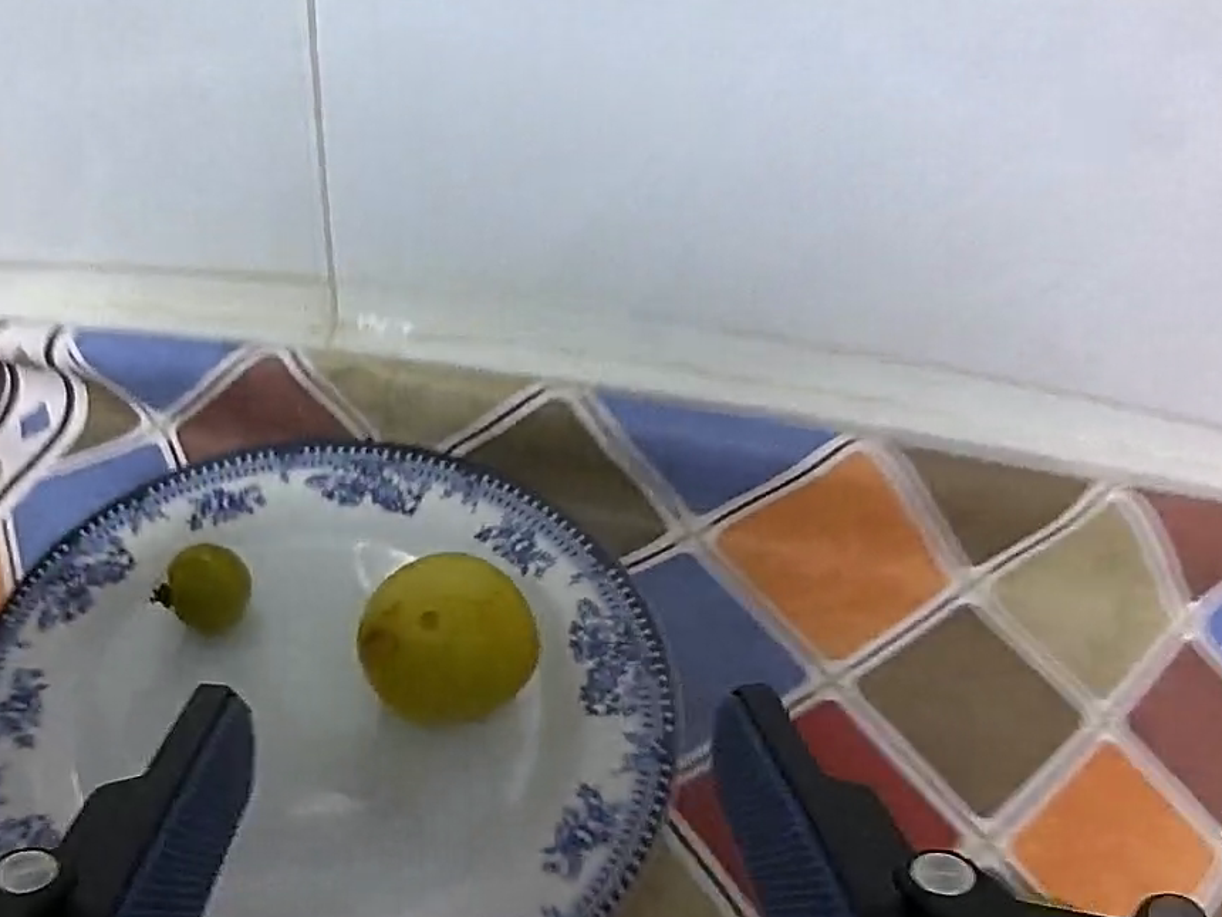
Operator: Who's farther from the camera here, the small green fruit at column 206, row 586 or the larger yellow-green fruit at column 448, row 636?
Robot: the small green fruit
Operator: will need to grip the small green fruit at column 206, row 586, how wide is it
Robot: 2.9 centimeters
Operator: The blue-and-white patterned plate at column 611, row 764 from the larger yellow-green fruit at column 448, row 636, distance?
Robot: 5.9 centimeters
